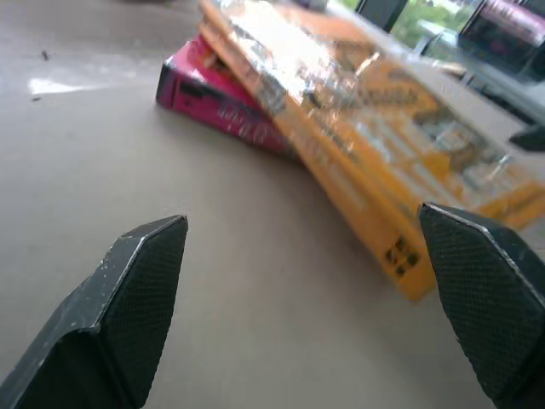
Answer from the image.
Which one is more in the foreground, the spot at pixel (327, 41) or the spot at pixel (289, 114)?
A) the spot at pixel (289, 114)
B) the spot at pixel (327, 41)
A)
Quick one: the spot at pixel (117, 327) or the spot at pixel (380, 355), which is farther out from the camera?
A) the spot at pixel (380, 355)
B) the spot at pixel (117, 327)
A)
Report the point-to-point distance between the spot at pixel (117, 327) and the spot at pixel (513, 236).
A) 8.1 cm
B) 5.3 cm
A)
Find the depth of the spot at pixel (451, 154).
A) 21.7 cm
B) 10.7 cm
A)
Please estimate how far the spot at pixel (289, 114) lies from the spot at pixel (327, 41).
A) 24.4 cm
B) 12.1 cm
B)
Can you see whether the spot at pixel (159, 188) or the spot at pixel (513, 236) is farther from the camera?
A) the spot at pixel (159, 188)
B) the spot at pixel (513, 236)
A)
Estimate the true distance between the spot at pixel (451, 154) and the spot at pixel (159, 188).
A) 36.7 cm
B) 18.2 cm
B)
